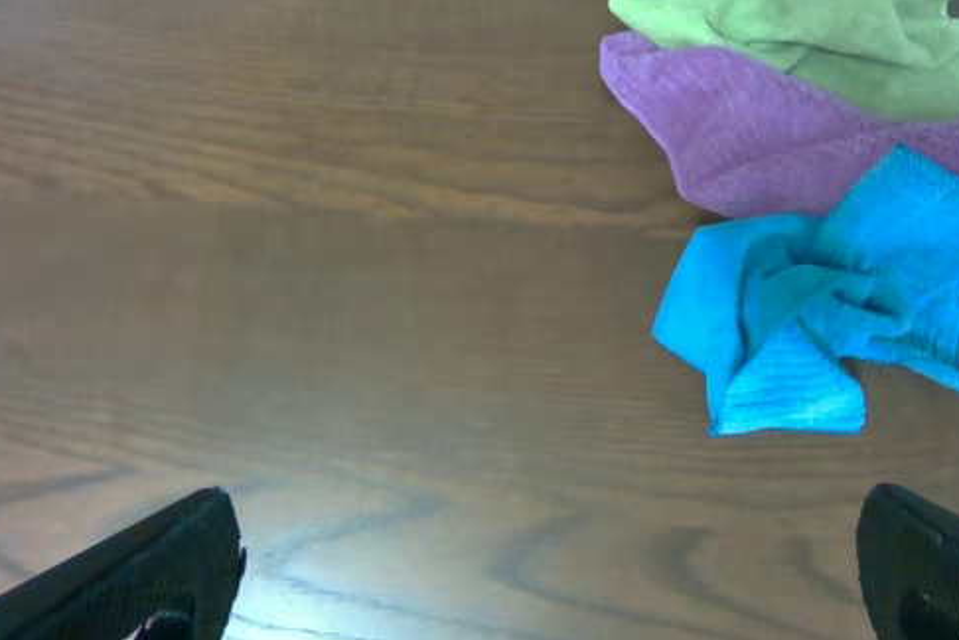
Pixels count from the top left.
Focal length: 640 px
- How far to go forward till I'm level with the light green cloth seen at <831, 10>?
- 37.0 centimetres
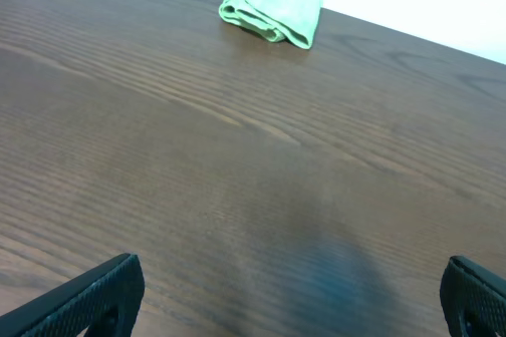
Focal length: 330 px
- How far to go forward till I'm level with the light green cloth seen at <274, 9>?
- 40.9 centimetres
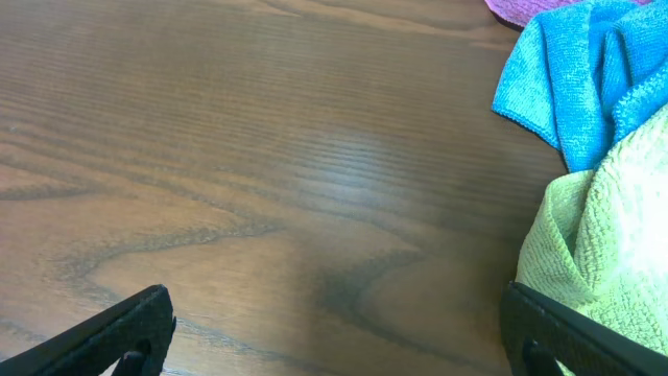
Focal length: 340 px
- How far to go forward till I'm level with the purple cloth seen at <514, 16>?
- 22.7 centimetres
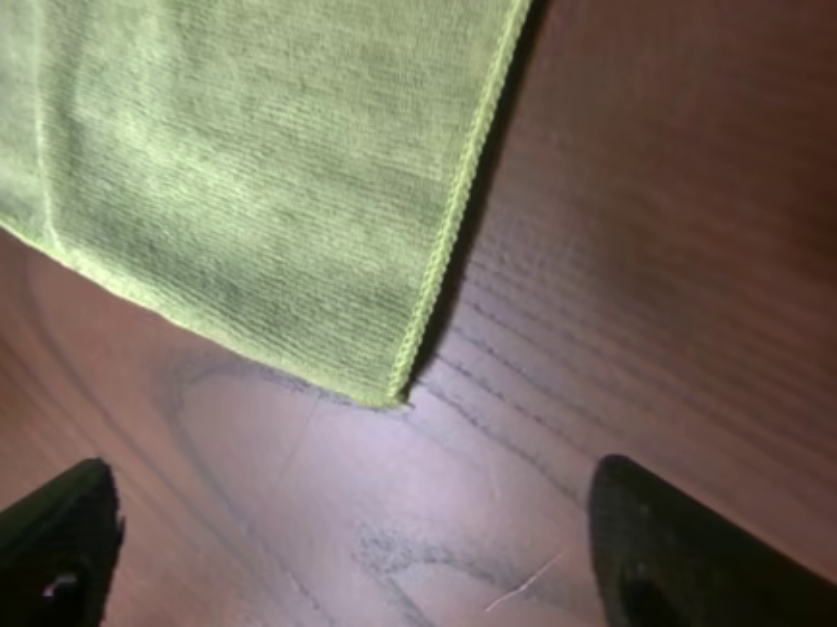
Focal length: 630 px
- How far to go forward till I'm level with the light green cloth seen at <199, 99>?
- 13.4 centimetres
